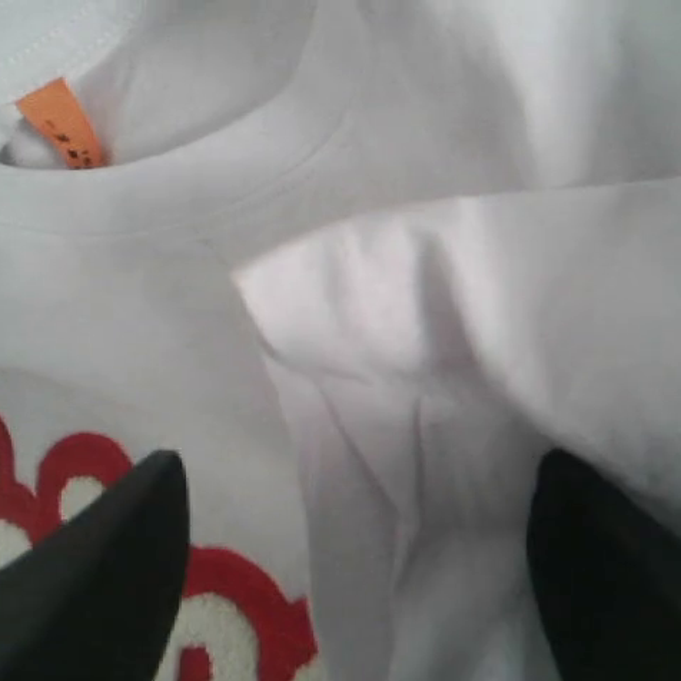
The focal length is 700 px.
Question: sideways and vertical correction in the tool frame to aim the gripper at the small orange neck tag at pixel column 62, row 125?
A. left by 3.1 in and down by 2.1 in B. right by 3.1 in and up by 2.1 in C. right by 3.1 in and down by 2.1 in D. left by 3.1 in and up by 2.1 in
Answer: D.

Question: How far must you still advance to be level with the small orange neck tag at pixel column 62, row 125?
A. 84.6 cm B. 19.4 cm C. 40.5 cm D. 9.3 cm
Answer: D.

